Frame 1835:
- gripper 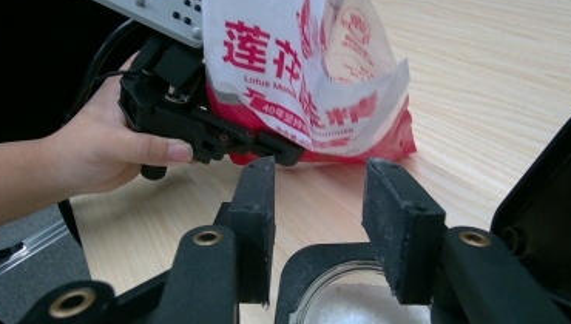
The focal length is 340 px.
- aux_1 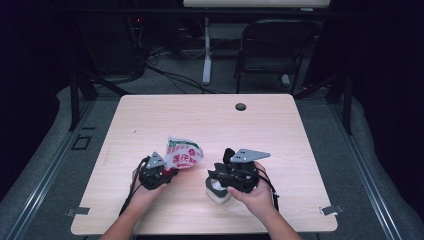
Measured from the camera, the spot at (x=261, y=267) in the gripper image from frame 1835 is eight centimetres away.
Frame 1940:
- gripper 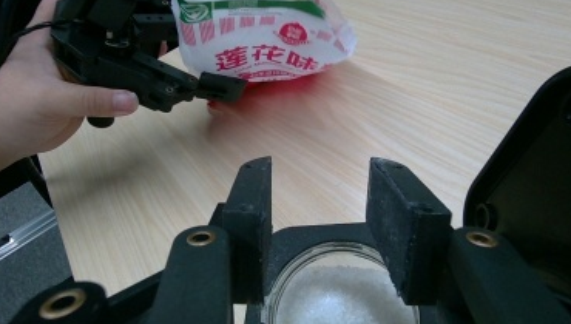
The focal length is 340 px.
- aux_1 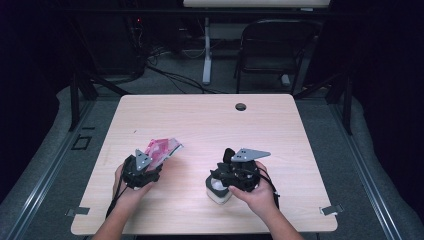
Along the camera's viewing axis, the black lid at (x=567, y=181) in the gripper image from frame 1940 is eight centimetres out.
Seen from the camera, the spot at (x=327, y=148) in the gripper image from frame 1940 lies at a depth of twenty-nine centimetres.
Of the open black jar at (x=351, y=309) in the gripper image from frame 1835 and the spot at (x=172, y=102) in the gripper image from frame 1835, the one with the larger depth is the spot at (x=172, y=102) in the gripper image from frame 1835.
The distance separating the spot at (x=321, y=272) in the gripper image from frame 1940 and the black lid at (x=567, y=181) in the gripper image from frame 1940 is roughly ten centimetres.
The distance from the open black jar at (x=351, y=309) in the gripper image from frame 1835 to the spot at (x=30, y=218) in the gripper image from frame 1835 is one hundred fifty-nine centimetres.
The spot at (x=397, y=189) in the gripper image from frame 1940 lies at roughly eight centimetres from the camera.
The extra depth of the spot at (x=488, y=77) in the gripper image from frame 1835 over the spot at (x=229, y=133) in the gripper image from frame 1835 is ten centimetres.
